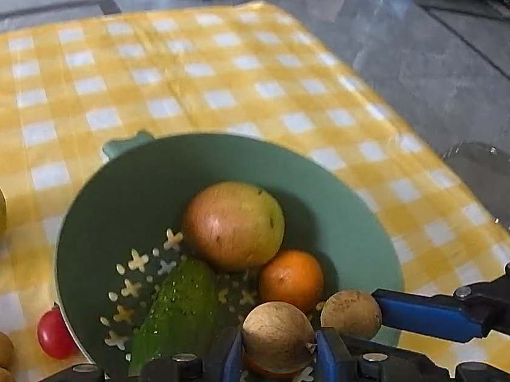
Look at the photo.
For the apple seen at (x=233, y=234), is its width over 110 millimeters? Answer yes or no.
No.

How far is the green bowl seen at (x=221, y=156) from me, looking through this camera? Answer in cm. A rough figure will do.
About 30 centimeters.

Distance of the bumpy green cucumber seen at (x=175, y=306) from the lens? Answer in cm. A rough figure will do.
About 21 centimeters.

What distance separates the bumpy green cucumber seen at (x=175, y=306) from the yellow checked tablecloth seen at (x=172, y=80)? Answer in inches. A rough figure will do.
About 12 inches.

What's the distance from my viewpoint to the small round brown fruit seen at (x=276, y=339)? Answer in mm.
About 145 millimeters.

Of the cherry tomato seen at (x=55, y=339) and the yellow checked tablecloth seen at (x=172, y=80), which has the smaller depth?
The cherry tomato.

